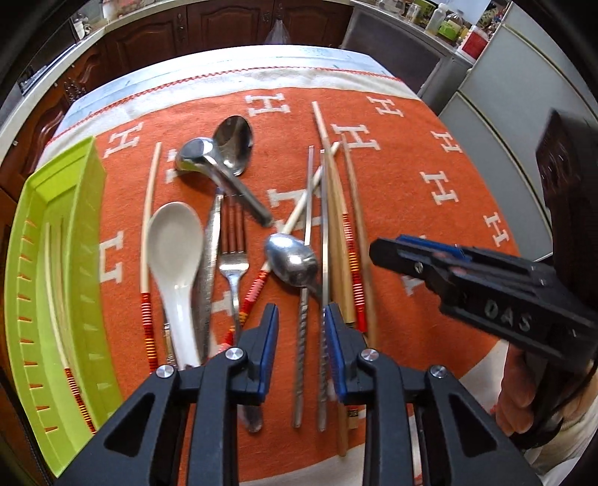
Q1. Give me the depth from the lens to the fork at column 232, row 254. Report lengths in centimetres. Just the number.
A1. 15.8

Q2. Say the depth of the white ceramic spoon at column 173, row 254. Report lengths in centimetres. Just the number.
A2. 14.1

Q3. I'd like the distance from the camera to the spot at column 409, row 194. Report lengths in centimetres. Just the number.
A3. 20.8

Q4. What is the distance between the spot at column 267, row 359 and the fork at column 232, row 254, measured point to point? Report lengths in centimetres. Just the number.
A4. 9.4

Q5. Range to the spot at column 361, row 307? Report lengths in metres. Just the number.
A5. 0.155

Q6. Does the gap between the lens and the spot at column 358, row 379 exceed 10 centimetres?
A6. No.

